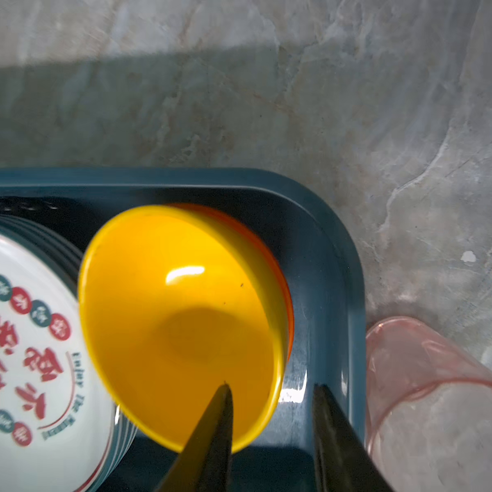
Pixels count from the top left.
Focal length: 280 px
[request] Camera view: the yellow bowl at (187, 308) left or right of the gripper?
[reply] Left.
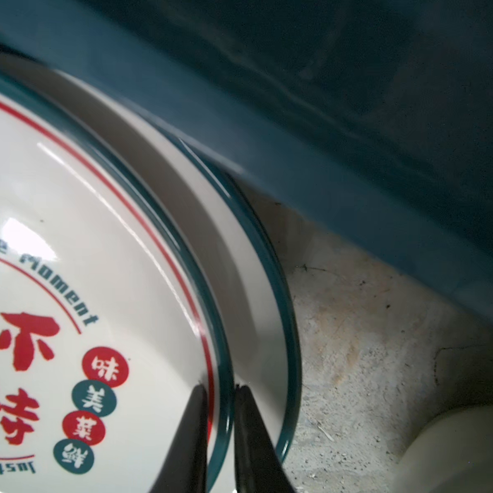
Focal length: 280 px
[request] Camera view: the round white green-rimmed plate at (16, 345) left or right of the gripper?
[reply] Left.
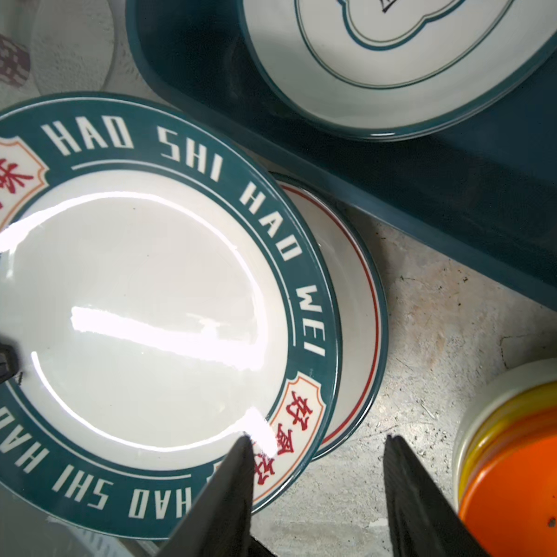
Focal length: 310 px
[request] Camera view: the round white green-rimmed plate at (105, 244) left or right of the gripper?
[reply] Left.
